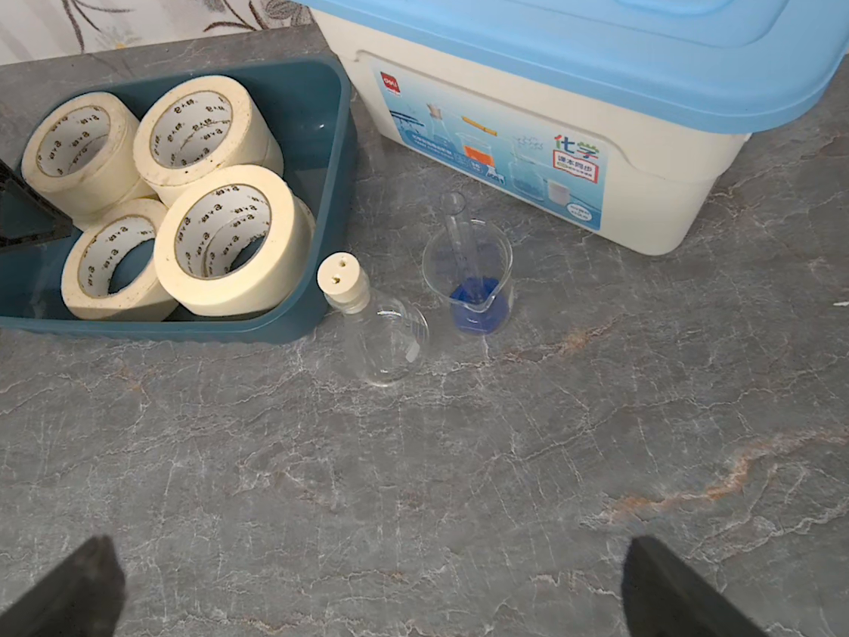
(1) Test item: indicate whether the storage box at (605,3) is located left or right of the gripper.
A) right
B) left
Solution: A)
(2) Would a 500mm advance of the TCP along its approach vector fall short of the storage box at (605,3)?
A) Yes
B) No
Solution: B)
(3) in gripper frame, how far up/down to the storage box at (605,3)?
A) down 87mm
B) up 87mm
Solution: B)
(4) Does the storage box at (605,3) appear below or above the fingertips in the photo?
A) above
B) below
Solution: A)
